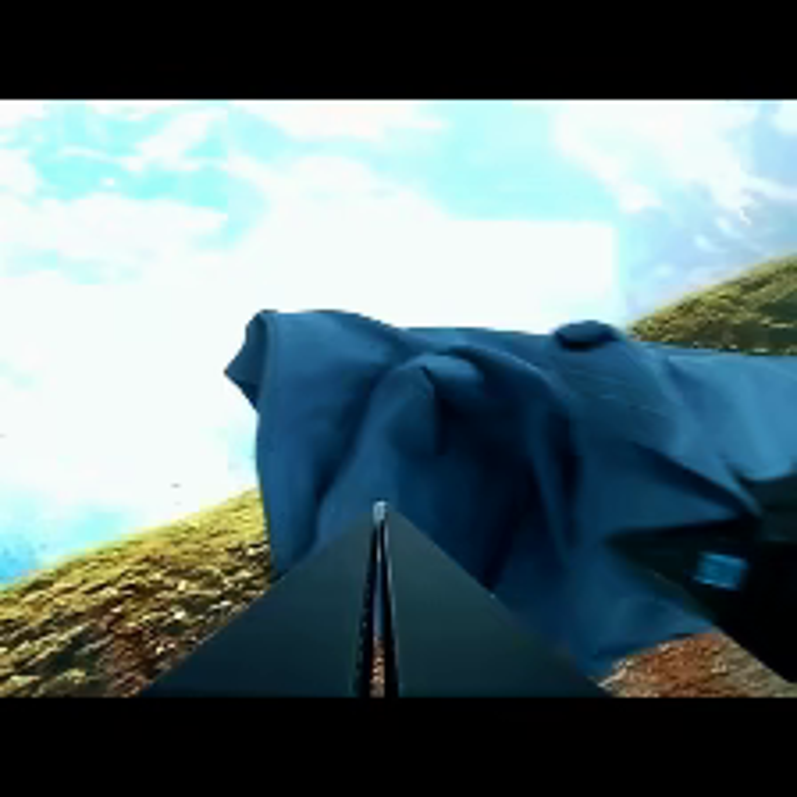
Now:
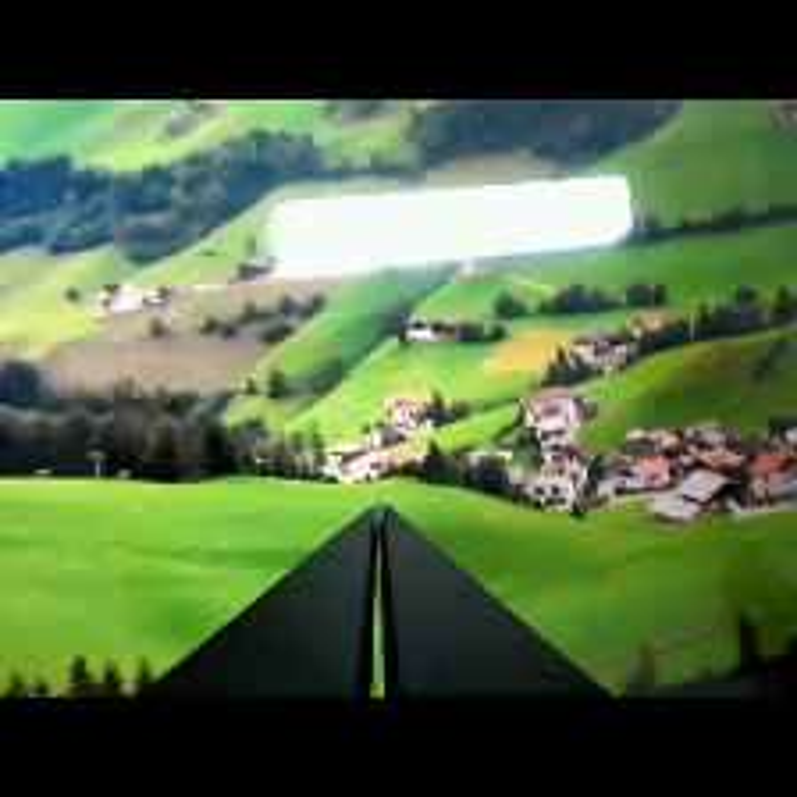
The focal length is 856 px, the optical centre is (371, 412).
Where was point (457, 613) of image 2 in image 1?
on the gripper
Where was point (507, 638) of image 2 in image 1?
on the gripper
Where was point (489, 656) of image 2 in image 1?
on the gripper
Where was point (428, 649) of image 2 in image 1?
on the gripper
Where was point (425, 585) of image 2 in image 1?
on the gripper
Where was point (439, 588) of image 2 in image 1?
on the gripper
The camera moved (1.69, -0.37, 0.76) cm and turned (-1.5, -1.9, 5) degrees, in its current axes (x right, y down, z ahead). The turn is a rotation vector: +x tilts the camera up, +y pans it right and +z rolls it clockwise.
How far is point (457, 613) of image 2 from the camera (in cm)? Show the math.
In image 1: it moves with the camera, so can't triangulate
Depth ~ 12.4 cm
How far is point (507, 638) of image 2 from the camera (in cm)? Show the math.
In image 1: it moves with the camera, so can't triangulate
Depth ~ 11.8 cm
